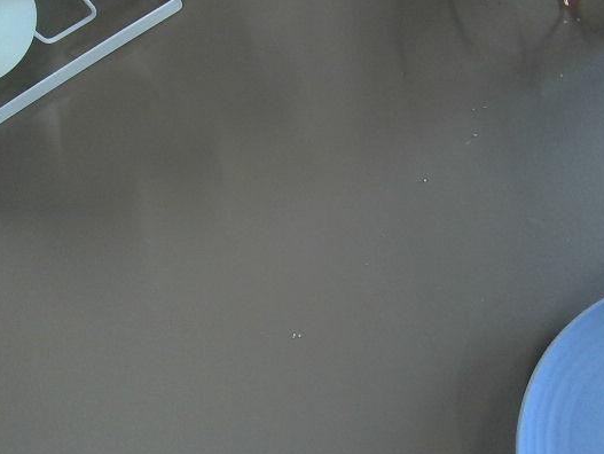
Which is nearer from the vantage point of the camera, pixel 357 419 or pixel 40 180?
pixel 357 419

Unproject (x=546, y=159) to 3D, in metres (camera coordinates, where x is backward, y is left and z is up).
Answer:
(-0.382, -0.175, 0.048)

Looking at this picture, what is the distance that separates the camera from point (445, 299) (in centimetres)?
37.2

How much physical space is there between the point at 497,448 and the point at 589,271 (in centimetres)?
13.9

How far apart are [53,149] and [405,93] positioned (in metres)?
0.262

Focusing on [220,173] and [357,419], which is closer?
[357,419]

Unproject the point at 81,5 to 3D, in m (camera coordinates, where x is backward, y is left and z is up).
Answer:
(-0.407, 0.166, 0.167)

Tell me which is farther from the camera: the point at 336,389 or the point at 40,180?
the point at 40,180

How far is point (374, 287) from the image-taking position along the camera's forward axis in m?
0.375

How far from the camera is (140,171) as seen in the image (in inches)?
15.43

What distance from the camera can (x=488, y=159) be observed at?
0.384m

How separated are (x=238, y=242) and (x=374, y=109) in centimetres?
13.8

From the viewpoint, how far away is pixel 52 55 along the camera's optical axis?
1.324 ft

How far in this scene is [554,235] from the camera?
37.5 centimetres

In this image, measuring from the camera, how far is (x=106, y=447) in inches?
14.46

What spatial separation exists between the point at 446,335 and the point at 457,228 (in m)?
0.076

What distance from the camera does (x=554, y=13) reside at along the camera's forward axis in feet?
1.298

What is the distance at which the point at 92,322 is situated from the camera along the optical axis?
37.9 centimetres

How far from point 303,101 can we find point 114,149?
14.3cm

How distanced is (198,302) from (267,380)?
73mm

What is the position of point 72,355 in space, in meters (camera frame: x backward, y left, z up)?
(-0.376, 0.162, -0.091)
